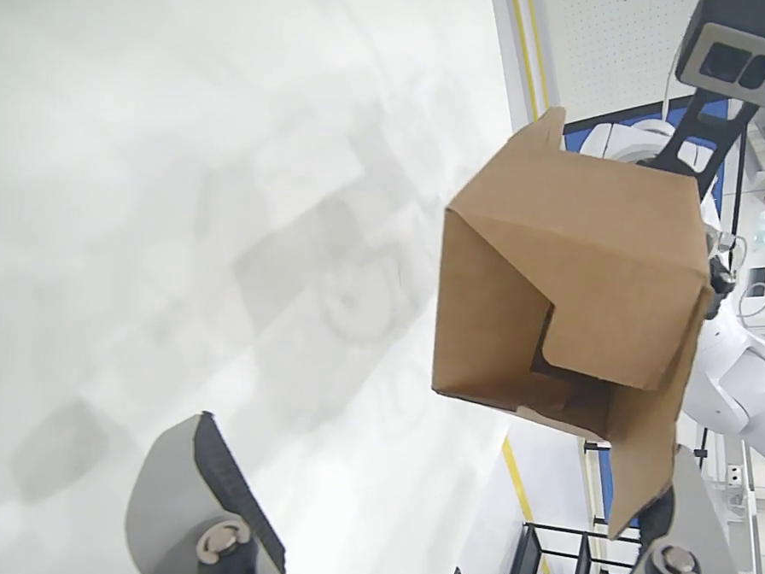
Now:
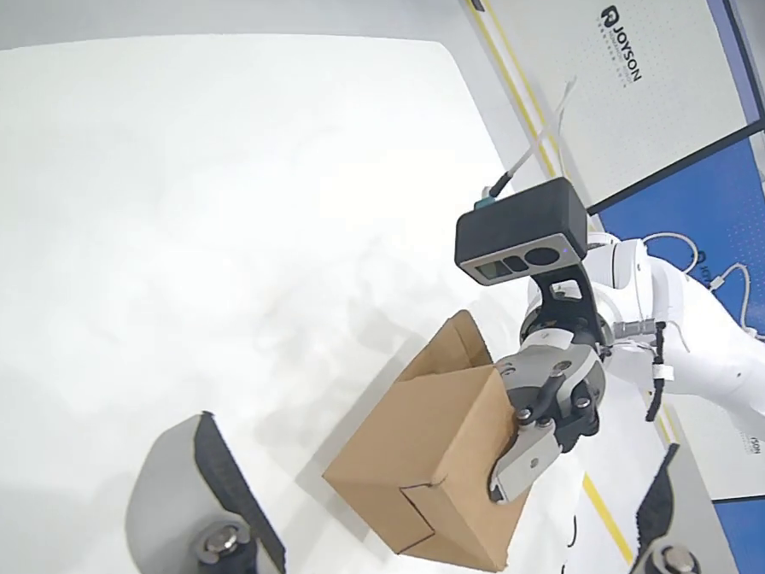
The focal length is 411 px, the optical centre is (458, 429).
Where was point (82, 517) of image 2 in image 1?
out of view
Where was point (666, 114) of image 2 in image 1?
[656, 47]
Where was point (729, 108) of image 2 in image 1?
hidden
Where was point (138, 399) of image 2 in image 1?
out of view
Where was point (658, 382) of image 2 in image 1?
moved
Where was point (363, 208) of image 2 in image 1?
[313, 21]
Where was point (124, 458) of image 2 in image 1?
out of view
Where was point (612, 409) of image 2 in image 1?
hidden
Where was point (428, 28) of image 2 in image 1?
out of view
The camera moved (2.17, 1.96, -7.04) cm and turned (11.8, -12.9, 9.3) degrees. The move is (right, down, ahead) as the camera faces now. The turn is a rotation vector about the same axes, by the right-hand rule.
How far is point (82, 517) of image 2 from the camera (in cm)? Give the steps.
Same point in image 1: out of view, so can't triangulate
Estimated depth ≈ 16.3 cm
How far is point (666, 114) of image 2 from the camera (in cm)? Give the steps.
Same point in image 1: (656, 47)
Lens distortion: too large to triangulate
Estimated depth ≈ 227.4 cm
